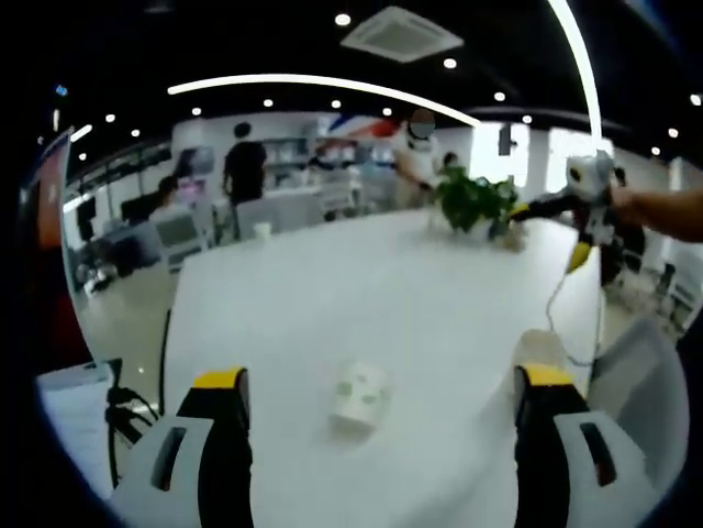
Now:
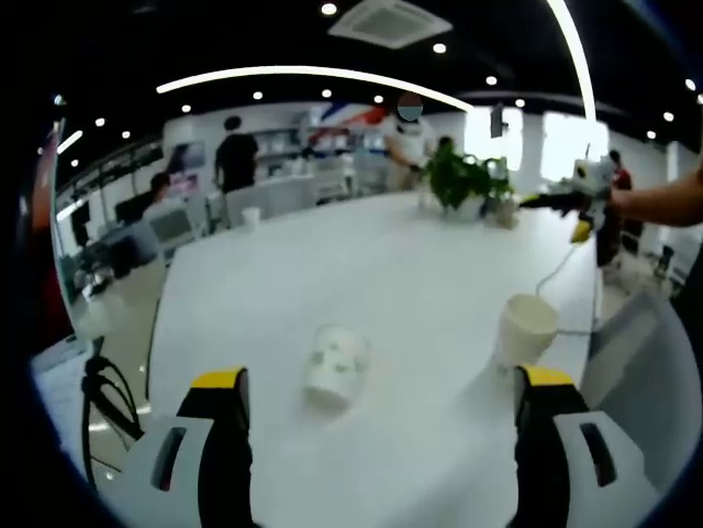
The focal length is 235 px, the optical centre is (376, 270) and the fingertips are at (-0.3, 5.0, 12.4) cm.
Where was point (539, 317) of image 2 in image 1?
[546, 342]
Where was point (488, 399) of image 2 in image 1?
[498, 423]
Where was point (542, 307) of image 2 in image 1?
[548, 332]
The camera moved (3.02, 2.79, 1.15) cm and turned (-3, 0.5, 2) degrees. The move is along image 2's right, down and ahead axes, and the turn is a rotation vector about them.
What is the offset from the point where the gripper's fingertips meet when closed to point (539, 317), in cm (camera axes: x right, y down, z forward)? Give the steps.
Same point in image 1: (546, 342)
Lens distortion: too large to triangulate
Depth ≈ 22.6 cm
Right of the camera ≈ 19.5 cm
Down from the camera ≈ 5.6 cm
From the fingertips = (right, down, depth) − fingertips = (19.5, 5.6, 22.6) − (-0.3, 5.0, 12.4) = (19.8, 0.6, 10.2) cm
Between the fingers? no
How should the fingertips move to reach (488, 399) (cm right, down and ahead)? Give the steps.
Same point in image 1: (498, 423)
Lens distortion: too large to triangulate
Depth ≈ 23.2 cm
Right of the camera ≈ 13.8 cm
Down from the camera ≈ 15.9 cm
From the fingertips = (right, down, depth) − fingertips = (13.8, 15.9, 23.2) − (-0.3, 5.0, 12.4) = (14.1, 10.9, 10.8) cm
Between the fingers? no
